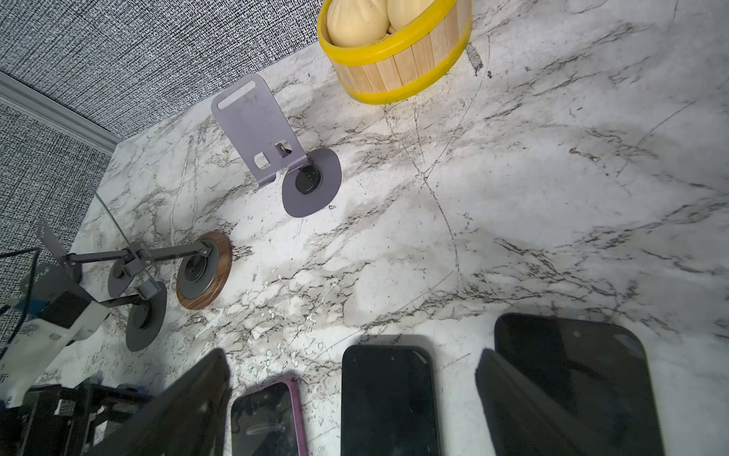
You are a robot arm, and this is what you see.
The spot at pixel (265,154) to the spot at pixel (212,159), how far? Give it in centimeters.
23.9 cm
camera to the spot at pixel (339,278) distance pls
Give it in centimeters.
24.6 cm
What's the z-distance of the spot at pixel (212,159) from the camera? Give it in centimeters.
43.0 cm
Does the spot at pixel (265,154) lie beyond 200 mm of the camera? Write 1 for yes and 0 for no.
1
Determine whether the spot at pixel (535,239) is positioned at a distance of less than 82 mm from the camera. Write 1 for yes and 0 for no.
0
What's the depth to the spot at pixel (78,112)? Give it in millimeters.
619 mm
